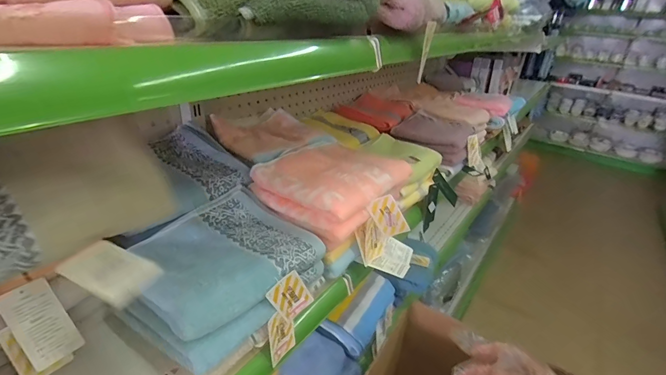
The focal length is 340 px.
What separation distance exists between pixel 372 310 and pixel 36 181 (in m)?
0.629

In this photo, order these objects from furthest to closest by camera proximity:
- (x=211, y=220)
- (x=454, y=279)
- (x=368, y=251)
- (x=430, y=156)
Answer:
(x=454, y=279) > (x=430, y=156) > (x=368, y=251) > (x=211, y=220)

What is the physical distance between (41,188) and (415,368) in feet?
2.449

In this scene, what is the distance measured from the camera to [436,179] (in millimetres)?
710

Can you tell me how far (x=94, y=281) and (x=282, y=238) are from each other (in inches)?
7.87

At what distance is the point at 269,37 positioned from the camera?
0.247m

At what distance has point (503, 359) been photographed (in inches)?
12.67

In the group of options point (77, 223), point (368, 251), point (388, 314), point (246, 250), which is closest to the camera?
point (77, 223)

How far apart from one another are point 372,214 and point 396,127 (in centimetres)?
38.6

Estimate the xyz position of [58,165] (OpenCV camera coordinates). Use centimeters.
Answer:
(-23.6, -1.9, 29.1)

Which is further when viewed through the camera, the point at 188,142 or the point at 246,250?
the point at 188,142

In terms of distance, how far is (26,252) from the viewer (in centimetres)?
24.5

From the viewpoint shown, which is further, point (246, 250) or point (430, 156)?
point (430, 156)

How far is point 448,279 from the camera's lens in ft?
4.348

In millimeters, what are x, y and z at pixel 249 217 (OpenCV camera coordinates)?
(-112, 41, 456)

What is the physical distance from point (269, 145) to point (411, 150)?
29.6cm

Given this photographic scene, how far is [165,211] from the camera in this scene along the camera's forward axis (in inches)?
12.96

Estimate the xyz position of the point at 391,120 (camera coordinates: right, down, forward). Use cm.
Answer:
(14.9, -17.1, 86.0)

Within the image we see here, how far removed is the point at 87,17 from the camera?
0.160 metres

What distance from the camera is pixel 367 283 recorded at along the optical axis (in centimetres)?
74.1

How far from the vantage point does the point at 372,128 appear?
2.749ft

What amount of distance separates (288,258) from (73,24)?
0.281 meters

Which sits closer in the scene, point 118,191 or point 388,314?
point 118,191
